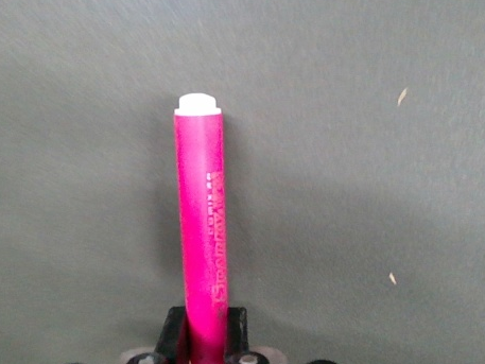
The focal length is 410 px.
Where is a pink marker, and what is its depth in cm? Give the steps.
Location: (202, 243)
Endpoints: (184, 269), (226, 268)
Size in pixels = sqrt((226 - 184)^2 + (269 - 268)^2) = 42 px
Actual size ≈ 1.4 cm
Depth = focal length * actual size / size in pixels = 410 * 1.4 / 42 = 13.7 cm
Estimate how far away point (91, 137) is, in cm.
15.9
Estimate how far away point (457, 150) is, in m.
0.16
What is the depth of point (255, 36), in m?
0.15
